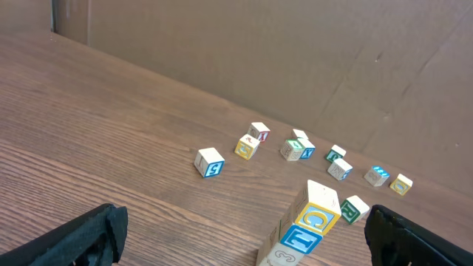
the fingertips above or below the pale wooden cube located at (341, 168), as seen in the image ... Below
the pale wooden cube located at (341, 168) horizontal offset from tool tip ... 20.4 cm right
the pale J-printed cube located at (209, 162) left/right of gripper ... Left
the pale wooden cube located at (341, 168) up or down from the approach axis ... Down
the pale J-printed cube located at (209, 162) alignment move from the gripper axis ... 3.9 cm left and 11.3 cm down
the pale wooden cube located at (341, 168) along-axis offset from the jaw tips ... 32.3 cm
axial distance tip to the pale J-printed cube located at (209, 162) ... 21.5 cm
